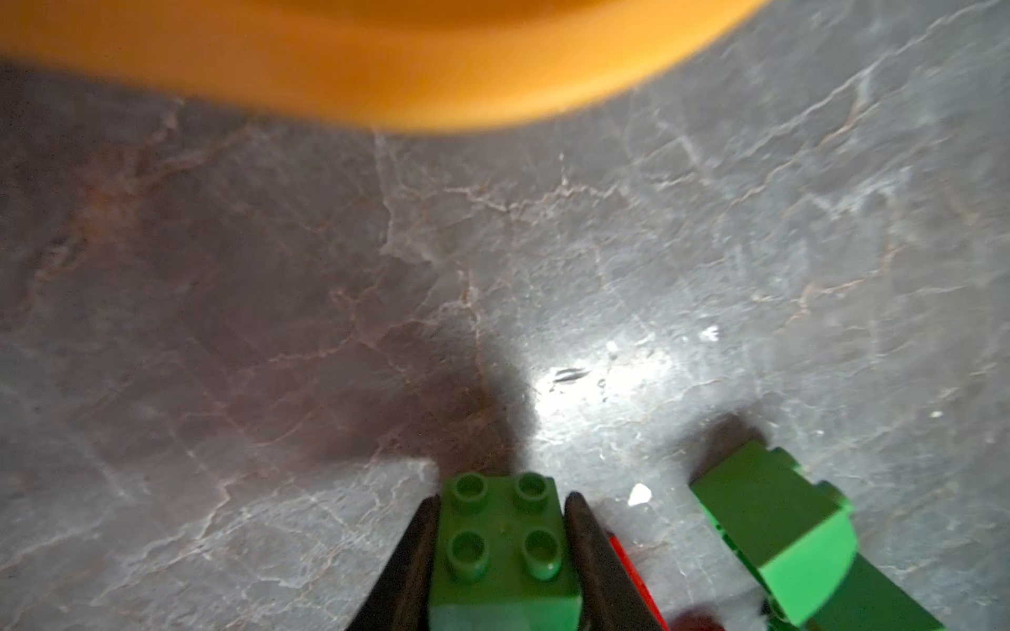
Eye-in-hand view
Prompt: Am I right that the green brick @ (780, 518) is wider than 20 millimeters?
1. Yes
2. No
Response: 1

